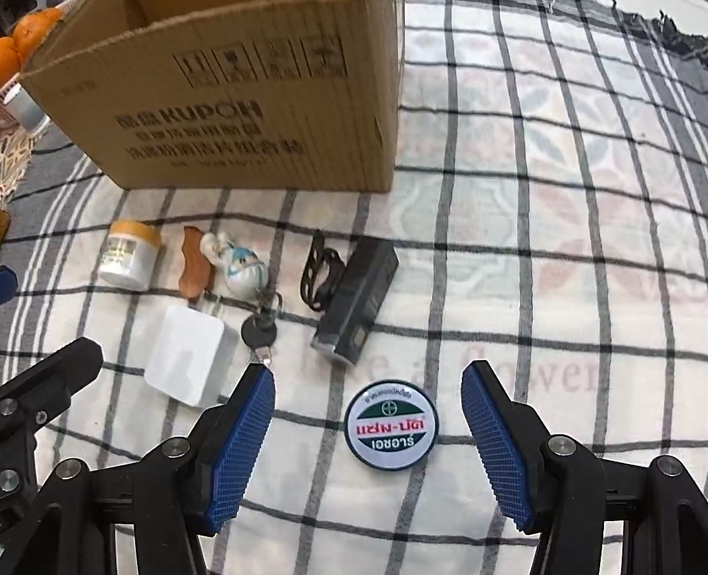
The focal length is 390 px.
Operator: At what distance from the camera does the strap at (309, 281) appear, in cm? Reply in plain English.
Robot: The camera is separated from the strap at (309, 281) by 23.2 cm.
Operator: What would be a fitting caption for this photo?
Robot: A robot gripper reaches over a checked cloth scattered with small items in front of a cardboard box.
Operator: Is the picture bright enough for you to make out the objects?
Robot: Yes, the scene is well lit and the objects are easy to make out, though the image is slightly soft.
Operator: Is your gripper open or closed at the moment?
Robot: My gripper is open, with a clear gap between its two blue-padded fingers.
